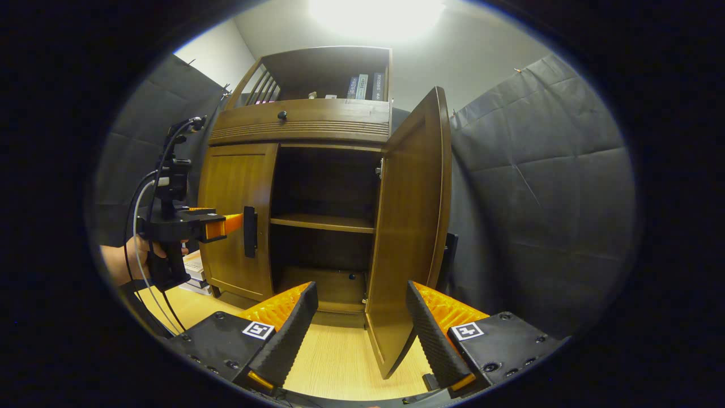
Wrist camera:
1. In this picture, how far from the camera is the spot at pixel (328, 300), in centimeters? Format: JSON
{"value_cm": 45.1}
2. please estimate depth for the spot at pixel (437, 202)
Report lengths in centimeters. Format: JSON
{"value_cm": 14.6}
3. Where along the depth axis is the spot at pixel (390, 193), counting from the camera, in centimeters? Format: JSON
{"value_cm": 33.0}
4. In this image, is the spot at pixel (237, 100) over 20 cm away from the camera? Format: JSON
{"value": true}
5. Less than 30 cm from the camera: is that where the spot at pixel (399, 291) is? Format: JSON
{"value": true}
